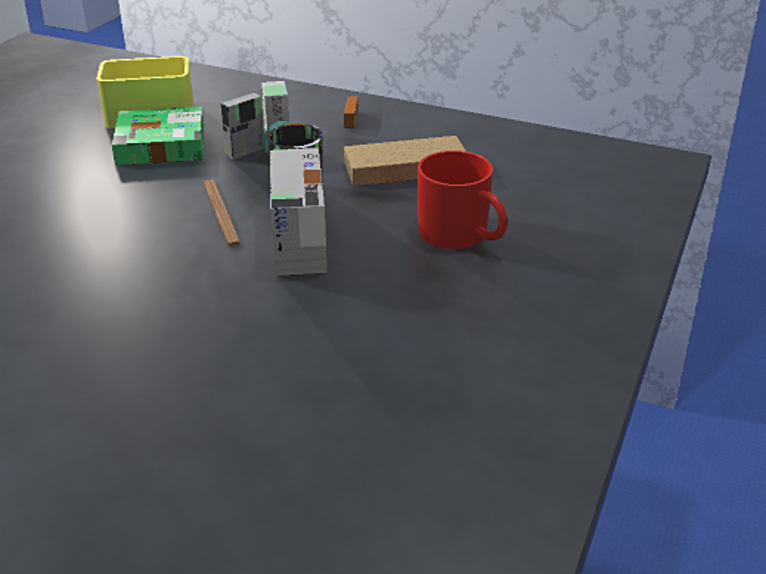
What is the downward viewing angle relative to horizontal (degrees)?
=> 35
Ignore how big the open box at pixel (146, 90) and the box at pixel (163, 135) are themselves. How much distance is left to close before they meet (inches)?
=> 0.4
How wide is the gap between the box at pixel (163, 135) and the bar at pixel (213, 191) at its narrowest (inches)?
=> 2.6
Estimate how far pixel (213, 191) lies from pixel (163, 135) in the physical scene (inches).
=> 5.1
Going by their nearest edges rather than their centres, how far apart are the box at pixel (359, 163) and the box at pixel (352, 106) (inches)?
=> 3.9
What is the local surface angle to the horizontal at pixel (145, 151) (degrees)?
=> 89
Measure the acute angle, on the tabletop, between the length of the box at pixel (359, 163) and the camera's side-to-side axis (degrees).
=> 12
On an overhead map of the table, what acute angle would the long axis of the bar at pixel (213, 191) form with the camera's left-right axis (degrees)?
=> 70
